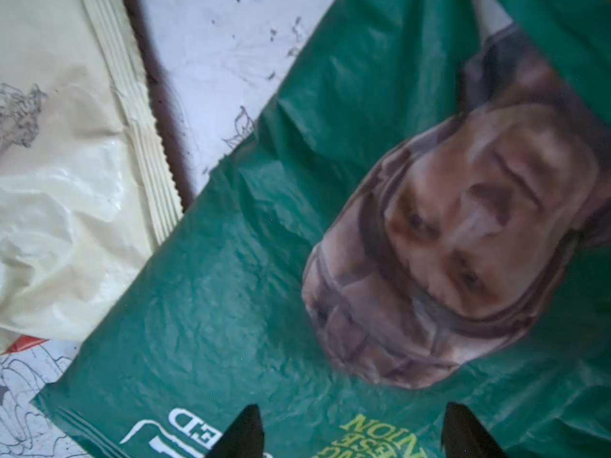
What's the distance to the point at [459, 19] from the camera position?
8.2 cm.

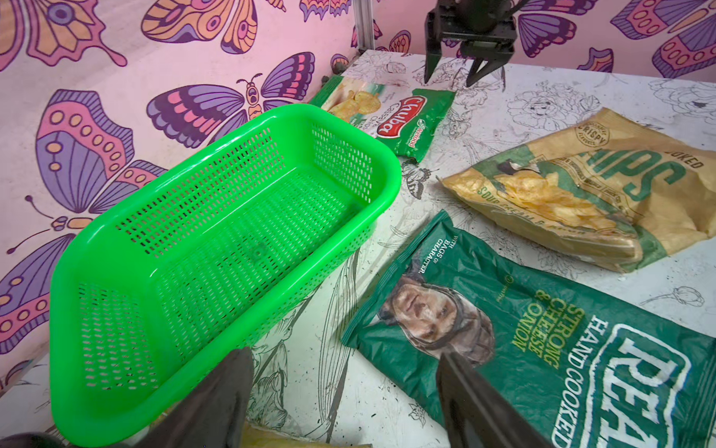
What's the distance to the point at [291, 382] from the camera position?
27.3 cm.

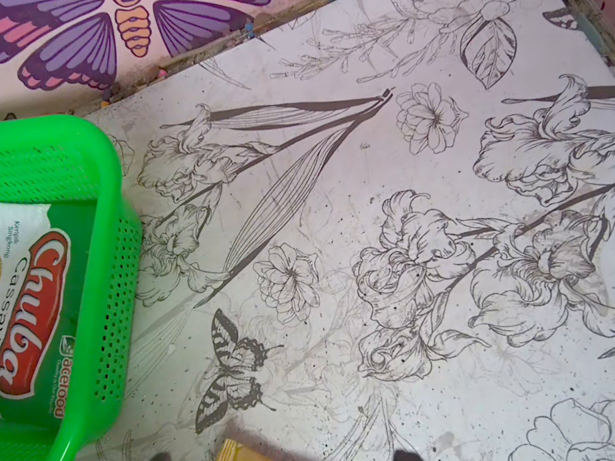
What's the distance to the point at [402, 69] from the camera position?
37.3 cm.

